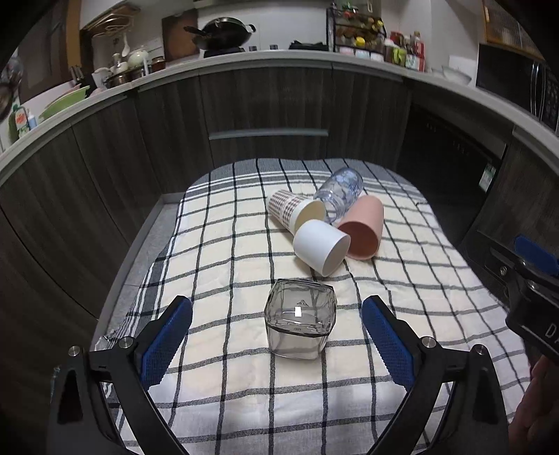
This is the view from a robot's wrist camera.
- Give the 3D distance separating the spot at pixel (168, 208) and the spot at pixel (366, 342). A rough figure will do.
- Around 1300 millimetres.
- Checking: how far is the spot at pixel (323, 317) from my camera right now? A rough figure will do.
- It's about 173 millimetres away.
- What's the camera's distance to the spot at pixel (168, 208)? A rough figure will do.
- Close to 1213 millimetres.
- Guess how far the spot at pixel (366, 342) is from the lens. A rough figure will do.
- The camera is 231 millimetres from the spot at pixel (366, 342).
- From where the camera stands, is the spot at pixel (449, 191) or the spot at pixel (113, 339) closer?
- The spot at pixel (113, 339), by the look of it.
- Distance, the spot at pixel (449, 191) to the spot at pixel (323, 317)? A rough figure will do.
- Approximately 764 millimetres.
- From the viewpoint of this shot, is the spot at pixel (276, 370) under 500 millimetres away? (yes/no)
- yes
